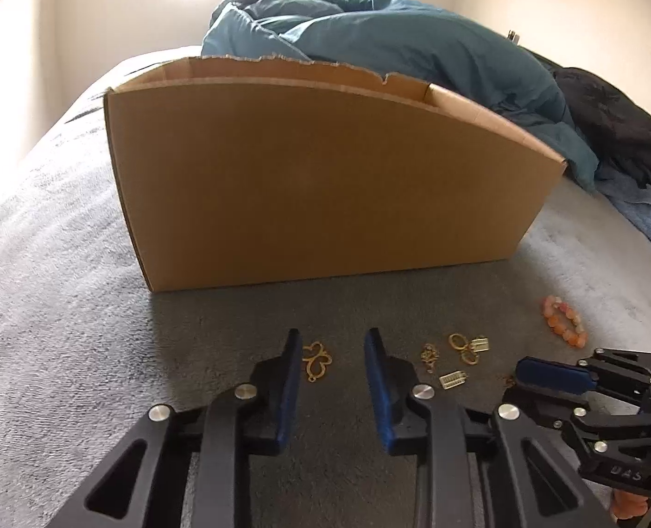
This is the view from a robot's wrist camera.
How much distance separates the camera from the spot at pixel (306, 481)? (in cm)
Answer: Around 9.0cm
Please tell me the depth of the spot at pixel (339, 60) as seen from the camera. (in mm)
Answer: Around 392mm
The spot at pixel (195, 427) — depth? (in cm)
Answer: Around 6.3cm
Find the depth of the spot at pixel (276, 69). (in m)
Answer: Around 0.243m
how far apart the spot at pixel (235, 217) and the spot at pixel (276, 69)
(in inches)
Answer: Around 8.7in
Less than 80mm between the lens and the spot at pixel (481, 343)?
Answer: Nope
